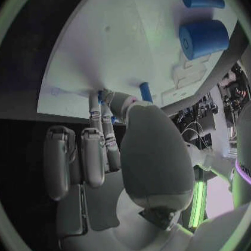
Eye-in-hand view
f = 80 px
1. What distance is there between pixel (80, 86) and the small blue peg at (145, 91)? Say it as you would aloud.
Ten centimetres.
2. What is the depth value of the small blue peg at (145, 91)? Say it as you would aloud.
Twelve centimetres.
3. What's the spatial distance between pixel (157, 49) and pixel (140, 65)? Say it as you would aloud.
Three centimetres.
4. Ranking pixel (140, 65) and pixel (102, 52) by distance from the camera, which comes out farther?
Pixel (140, 65).
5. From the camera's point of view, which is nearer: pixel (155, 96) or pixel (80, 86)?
Pixel (80, 86).
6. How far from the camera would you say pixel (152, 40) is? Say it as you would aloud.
Seven centimetres.
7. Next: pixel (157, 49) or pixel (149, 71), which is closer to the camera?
Pixel (157, 49).
